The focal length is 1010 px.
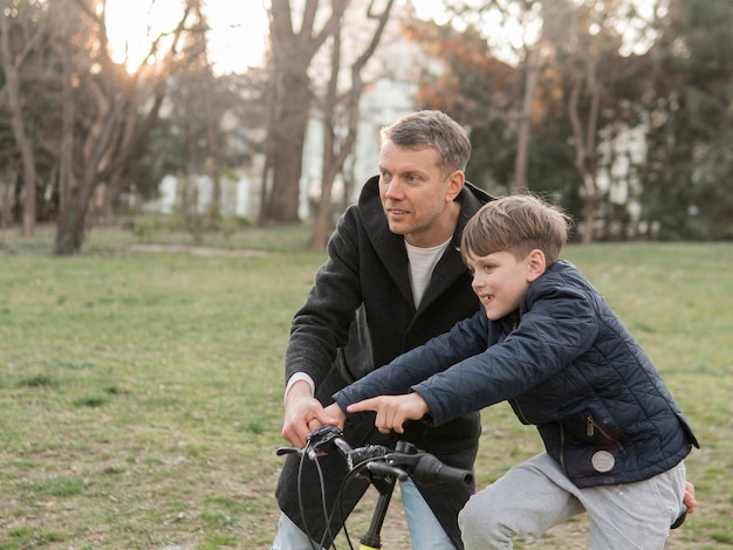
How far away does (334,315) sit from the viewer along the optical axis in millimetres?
3688

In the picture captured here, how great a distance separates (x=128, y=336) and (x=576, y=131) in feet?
73.8

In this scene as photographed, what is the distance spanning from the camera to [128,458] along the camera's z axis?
682cm

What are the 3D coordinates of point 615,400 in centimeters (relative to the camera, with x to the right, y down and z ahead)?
(76, 38, 308)

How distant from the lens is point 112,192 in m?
38.8

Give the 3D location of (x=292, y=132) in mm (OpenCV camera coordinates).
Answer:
(-2190, -4189, 29844)

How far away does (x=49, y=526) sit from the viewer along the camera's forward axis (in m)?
5.52

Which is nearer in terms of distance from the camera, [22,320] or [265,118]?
[22,320]

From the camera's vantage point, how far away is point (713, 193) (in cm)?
3172

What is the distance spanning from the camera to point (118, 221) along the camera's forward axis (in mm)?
36969

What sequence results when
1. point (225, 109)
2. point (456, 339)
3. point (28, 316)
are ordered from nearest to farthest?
point (456, 339) < point (28, 316) < point (225, 109)

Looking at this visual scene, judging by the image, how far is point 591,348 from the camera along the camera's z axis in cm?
306

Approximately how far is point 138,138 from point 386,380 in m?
19.0

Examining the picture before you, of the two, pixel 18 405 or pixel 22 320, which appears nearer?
pixel 18 405

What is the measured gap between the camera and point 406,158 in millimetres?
3418

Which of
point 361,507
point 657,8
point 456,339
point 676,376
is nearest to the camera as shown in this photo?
point 456,339

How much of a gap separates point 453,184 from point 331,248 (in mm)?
580

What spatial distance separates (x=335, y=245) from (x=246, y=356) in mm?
7108

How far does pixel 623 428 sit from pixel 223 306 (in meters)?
11.7

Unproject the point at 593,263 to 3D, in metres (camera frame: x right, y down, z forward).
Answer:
(5.12, -0.25, 22.91)

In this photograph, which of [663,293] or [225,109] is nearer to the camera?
[663,293]

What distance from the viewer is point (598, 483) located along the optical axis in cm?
314

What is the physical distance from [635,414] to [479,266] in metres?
0.65
